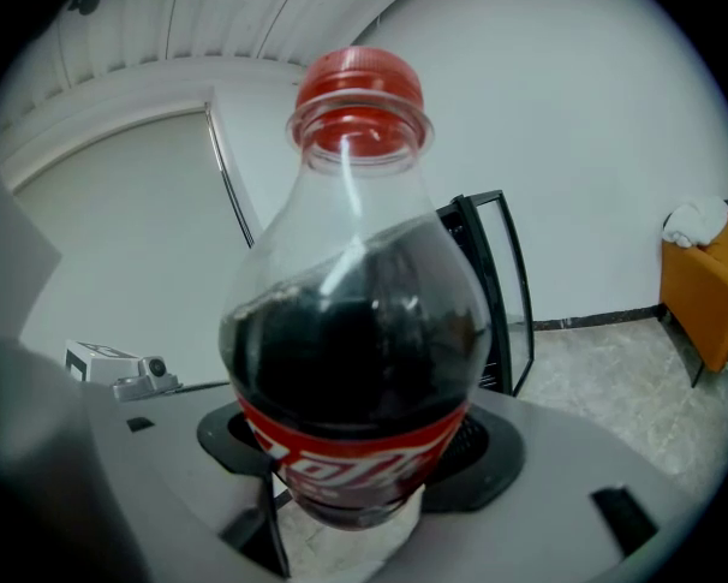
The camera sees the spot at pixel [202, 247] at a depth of 77.7 centimetres.
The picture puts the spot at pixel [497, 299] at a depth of 63.1 centimetres.
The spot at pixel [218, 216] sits 84.7 centimetres from the camera.
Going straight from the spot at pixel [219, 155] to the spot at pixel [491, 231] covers 172.7 centimetres.
